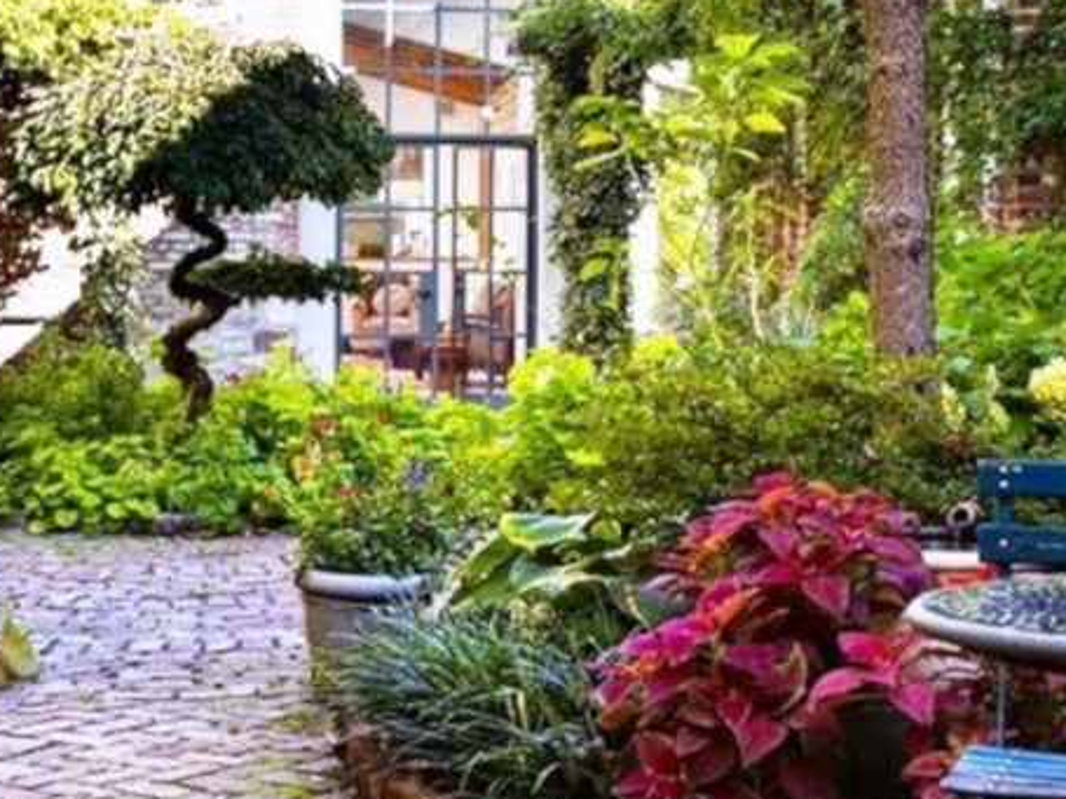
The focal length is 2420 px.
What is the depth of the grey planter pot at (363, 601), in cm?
657.4
